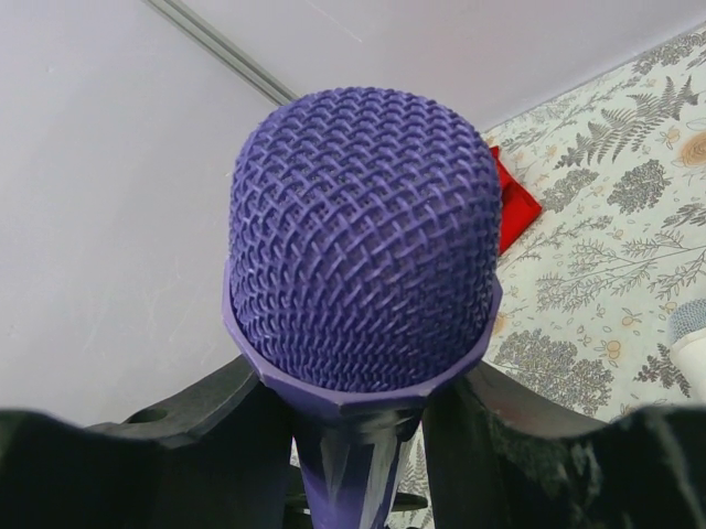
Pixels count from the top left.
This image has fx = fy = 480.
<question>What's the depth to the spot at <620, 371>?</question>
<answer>36.3 centimeters from the camera.</answer>
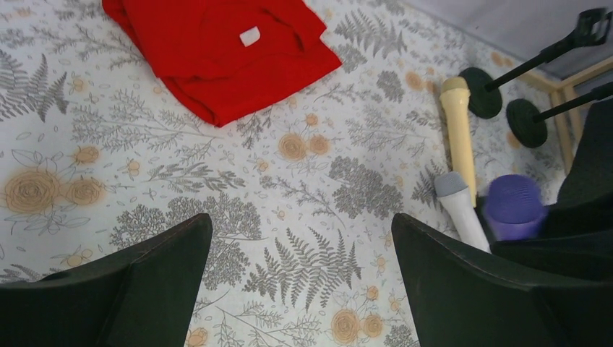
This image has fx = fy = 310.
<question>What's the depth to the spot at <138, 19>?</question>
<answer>34.8 centimeters from the camera.</answer>
